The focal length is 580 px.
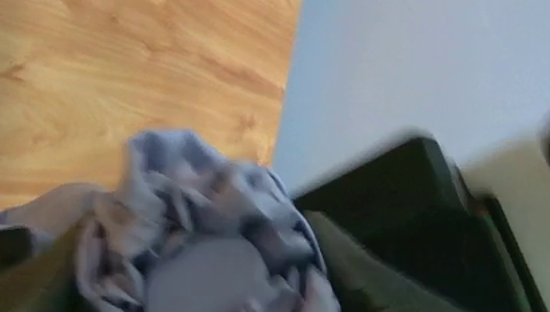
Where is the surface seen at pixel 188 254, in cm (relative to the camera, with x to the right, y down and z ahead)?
(-1.6, 1.8, 10.7)

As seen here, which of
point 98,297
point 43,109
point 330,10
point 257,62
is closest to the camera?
point 98,297

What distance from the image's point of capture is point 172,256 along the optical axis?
0.11 metres

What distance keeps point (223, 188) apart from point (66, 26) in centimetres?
33.6

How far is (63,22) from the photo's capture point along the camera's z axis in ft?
1.30

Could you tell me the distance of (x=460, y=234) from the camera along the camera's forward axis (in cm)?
15.7

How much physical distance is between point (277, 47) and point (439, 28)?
0.738 feet

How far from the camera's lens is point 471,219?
15.6cm

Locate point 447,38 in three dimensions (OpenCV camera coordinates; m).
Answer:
(0.230, -0.160, 0.817)

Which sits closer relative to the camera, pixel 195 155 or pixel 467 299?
pixel 195 155

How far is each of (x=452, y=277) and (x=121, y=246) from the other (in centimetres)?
9.1

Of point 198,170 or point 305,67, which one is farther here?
point 305,67

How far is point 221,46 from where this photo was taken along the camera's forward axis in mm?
629

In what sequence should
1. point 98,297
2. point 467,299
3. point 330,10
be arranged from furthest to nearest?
point 330,10 > point 467,299 > point 98,297

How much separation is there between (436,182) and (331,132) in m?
0.71

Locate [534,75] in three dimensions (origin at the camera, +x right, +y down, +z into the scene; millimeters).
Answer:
(328, -103, 779)

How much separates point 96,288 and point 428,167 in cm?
9.3

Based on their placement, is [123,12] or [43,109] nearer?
[43,109]

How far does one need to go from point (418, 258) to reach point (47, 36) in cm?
31.6

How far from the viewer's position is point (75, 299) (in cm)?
10.3

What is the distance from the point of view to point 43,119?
39.5 centimetres

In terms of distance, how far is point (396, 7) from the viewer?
2.762ft

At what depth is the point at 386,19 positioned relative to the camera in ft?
2.77
